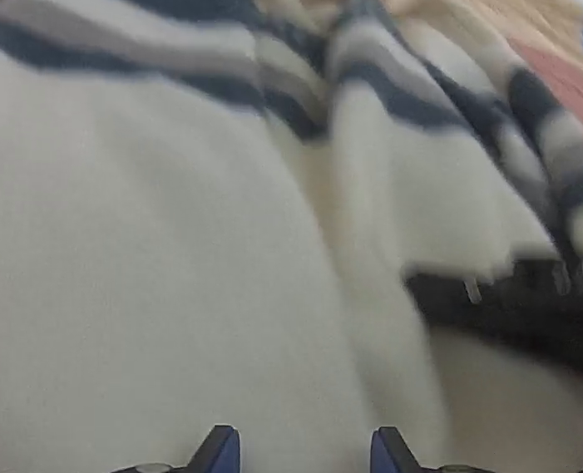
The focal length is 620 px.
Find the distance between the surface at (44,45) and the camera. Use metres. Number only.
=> 0.30
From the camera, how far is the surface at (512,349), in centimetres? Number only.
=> 22
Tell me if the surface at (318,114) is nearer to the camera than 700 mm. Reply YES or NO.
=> YES.
